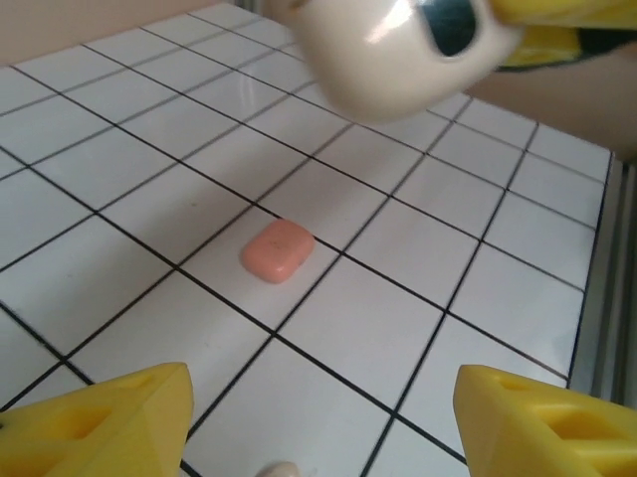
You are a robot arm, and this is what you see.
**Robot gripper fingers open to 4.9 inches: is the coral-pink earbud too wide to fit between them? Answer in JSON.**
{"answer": false}

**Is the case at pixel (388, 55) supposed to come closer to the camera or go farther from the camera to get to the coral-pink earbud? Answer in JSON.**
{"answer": "farther"}

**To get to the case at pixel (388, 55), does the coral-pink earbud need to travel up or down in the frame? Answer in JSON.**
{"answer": "up"}

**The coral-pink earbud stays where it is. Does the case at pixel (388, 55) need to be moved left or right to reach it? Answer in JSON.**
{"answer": "left"}

